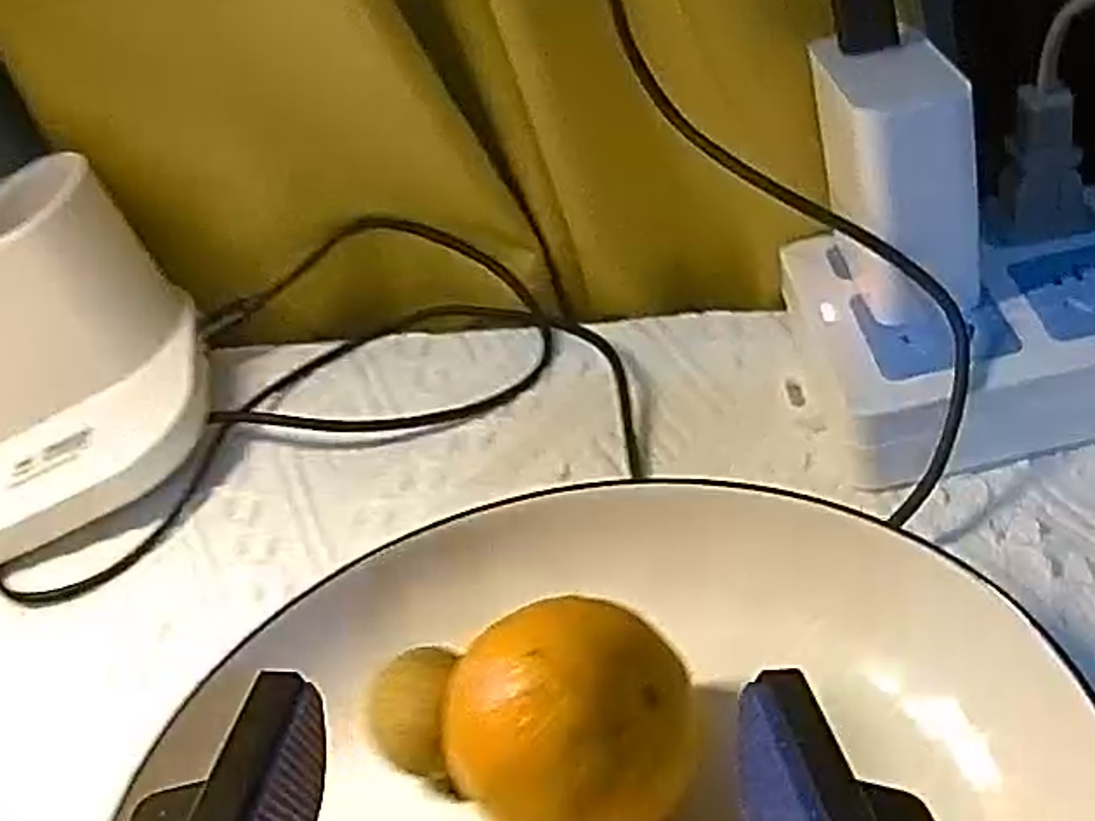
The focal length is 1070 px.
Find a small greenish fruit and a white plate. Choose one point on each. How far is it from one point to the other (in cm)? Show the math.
Small greenish fruit: pixel (417, 709), depth: about 19.2 cm
White plate: pixel (977, 670), depth: about 17.1 cm
Offset across the image: about 9.9 cm
Depth offset = 19.2 - 17.1 = 2.1 cm
Straight-line distance = sqrt(offset across the image^2 + depth offset^2) = sqrt(9.9^2 + 2.1^2) = 10.1 cm
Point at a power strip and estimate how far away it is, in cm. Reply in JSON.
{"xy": [1029, 341], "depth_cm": 22.5}
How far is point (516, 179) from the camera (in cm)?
30.0
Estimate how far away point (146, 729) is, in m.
0.232
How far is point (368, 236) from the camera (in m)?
0.327
